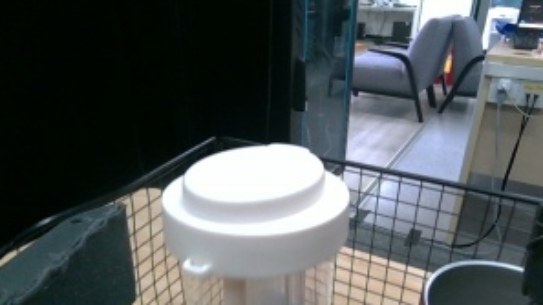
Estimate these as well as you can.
Query: Before I do anything, I need to know how wide the white lid at (255,205) is. Report lengths in millimetres. No need to be exact.
Result: The breadth of the white lid at (255,205) is about 72mm.
Query: Guess how far the white lid at (255,205) is from the lens. Report lengths in millimetres. No need to be exact.
Result: In this image, the depth of the white lid at (255,205) is roughly 147mm.
